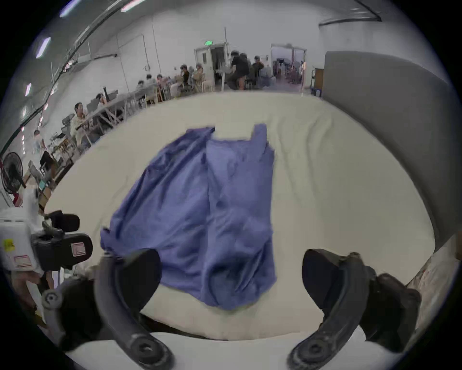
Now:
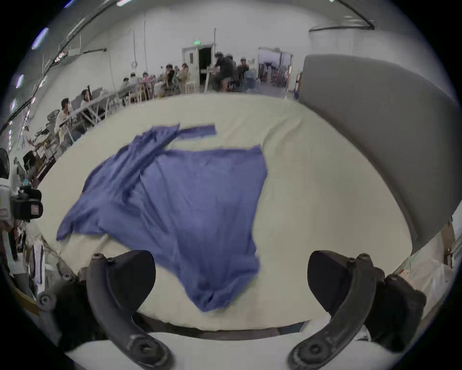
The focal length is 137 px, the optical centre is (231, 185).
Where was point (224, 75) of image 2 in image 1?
[240, 74]
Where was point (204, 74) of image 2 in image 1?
[219, 74]
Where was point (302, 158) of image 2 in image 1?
[344, 158]
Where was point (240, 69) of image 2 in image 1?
[255, 67]
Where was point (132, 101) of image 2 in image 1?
[148, 103]
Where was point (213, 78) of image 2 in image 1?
[229, 77]
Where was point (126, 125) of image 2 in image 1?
[150, 124]
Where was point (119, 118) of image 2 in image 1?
[141, 119]
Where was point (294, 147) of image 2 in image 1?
[334, 147]
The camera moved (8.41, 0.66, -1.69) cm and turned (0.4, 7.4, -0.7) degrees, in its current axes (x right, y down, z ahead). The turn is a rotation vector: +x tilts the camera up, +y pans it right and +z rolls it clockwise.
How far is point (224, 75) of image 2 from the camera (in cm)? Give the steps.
In image 1: (240, 74)
Lens distortion: too large to triangulate
Estimated depth ~ 291.5 cm
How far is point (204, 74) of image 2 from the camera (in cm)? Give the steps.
In image 1: (219, 74)
Lens distortion: too large to triangulate
Estimated depth ~ 521.0 cm
